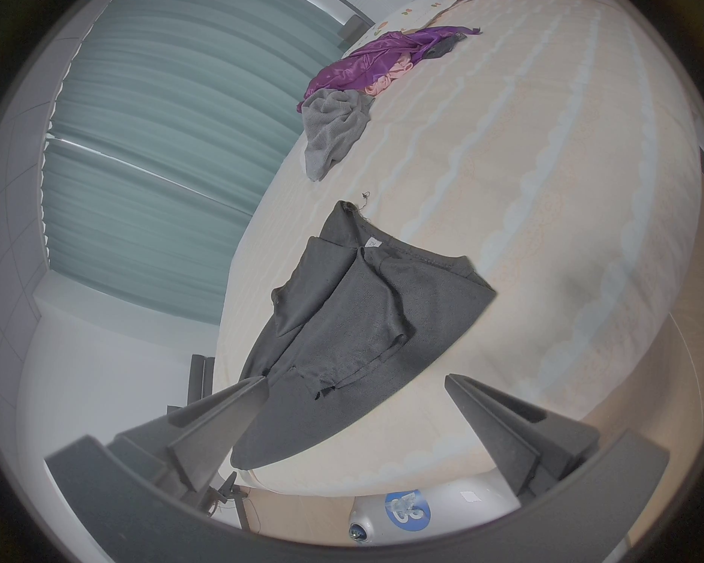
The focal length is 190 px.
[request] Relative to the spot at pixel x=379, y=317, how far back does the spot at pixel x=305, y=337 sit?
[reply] The spot at pixel x=305, y=337 is farther by 8.3 centimeters.
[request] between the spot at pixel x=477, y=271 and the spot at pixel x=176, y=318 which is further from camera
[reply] I think the spot at pixel x=176, y=318.
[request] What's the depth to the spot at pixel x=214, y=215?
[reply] 143.9 centimeters or so.
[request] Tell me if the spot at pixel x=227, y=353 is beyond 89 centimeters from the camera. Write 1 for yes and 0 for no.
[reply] 0
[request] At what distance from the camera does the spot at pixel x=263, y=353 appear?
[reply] 33.7 centimeters, roughly.
